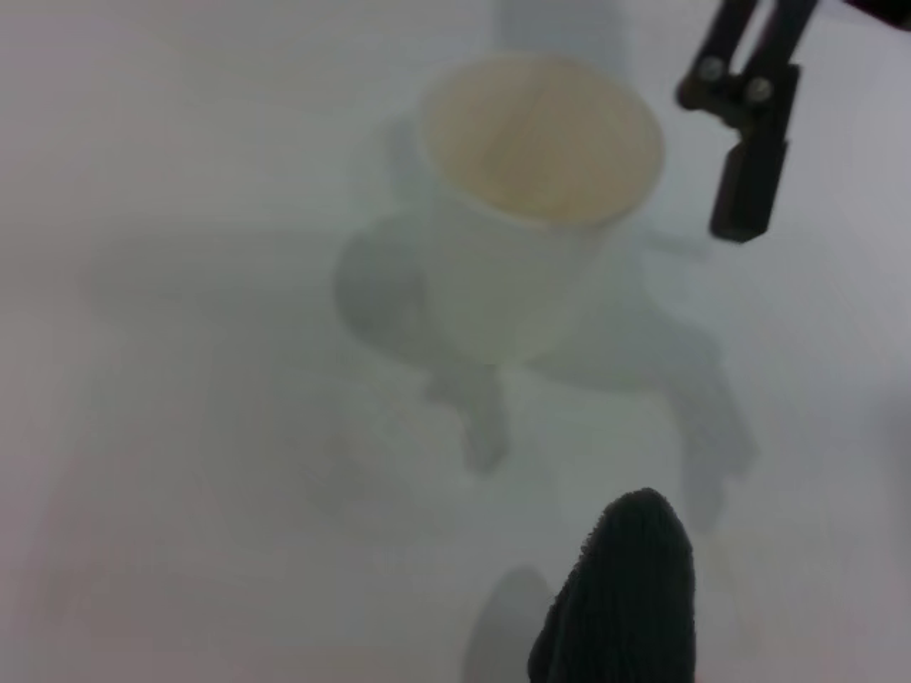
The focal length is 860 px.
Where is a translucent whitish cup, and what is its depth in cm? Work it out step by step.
Location: (543, 152)
Edges: (535, 54), (551, 345)
Size in pixels = sqrt((551 - 535)^2 + (345 - 54)^2) = 291 px
True size: about 9.4 cm
Distance from the camera = focal length * true size / size in pixels = 860 * 9.4 / 291 = 27.8 cm
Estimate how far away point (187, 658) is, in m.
0.231
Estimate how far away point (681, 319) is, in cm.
31.5
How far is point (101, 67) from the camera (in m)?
0.357
